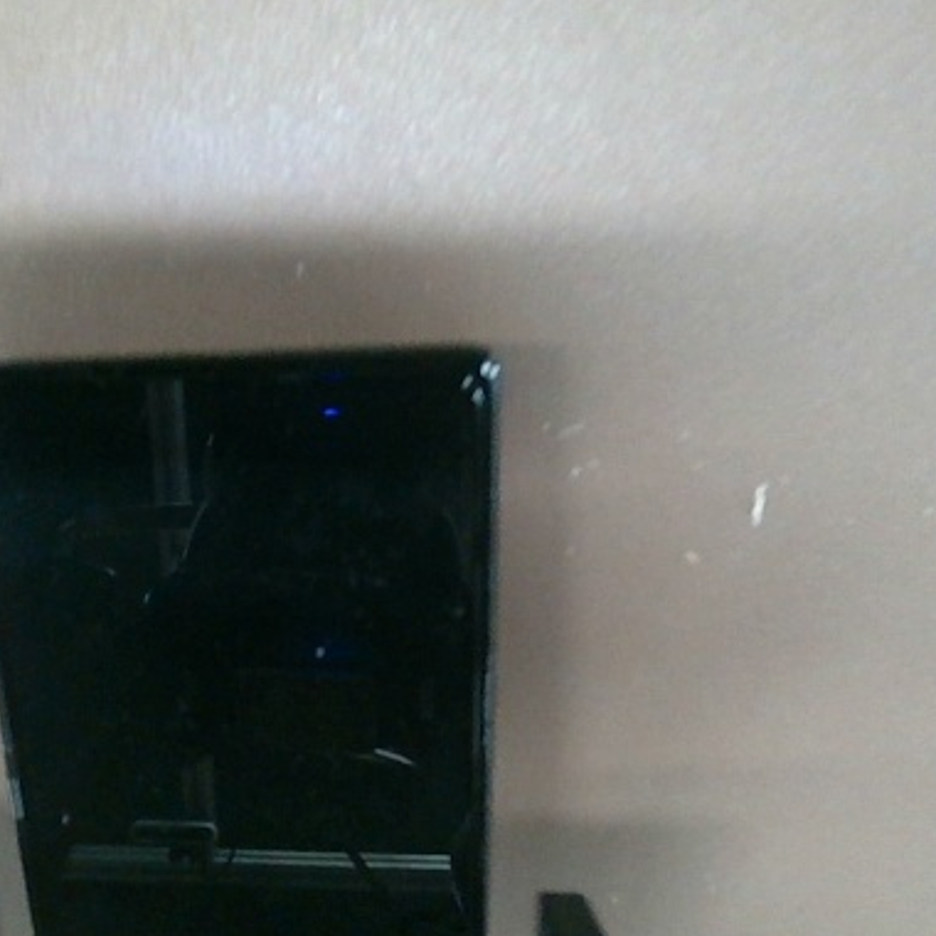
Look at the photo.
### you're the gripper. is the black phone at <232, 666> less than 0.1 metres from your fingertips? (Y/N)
Y

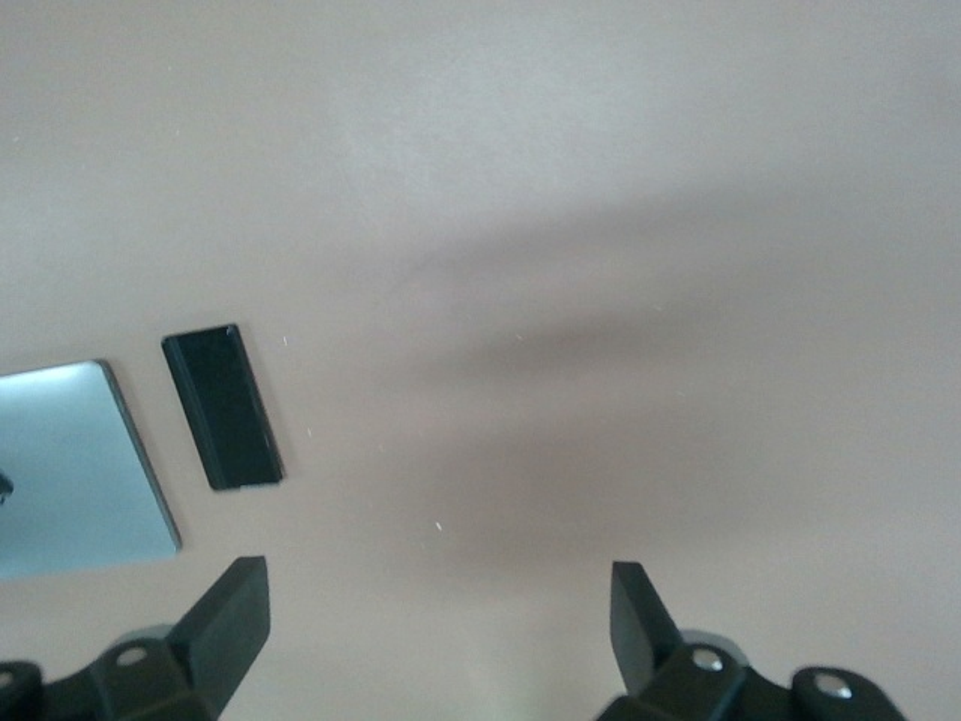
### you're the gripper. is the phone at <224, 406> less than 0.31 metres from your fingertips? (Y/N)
N

